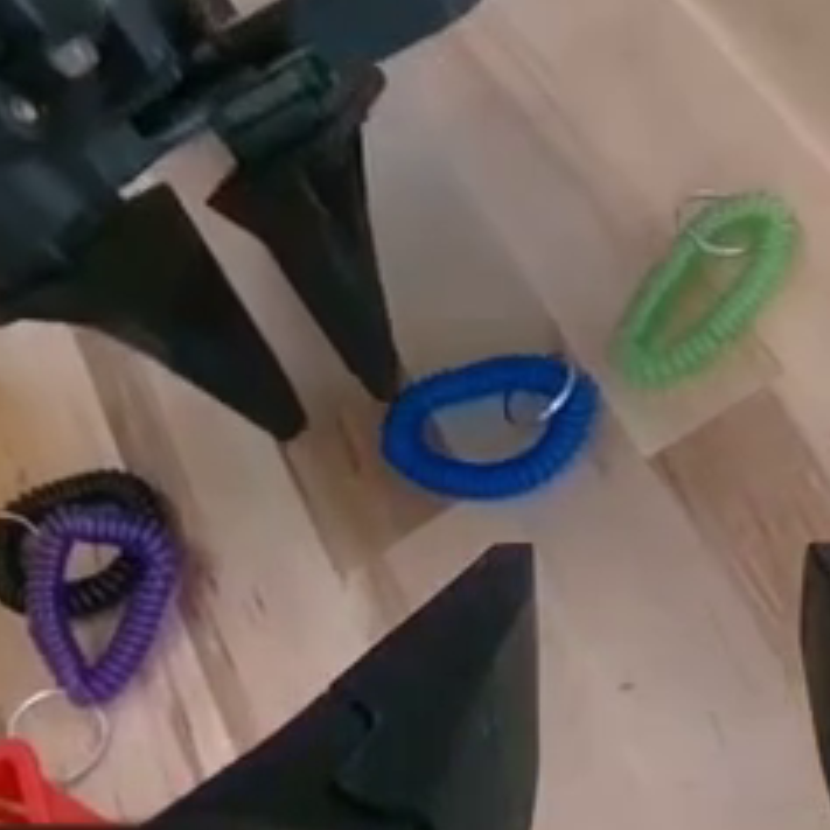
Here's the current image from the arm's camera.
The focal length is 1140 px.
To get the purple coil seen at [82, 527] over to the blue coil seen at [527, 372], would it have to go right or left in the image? Right
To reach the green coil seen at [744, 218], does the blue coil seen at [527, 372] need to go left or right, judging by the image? Right
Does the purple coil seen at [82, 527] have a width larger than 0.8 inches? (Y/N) Y
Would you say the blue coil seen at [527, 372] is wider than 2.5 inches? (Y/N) N
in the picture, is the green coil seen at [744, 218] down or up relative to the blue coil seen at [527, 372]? Up
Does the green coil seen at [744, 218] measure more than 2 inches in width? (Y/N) N
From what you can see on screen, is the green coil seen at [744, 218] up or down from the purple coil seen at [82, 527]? Up
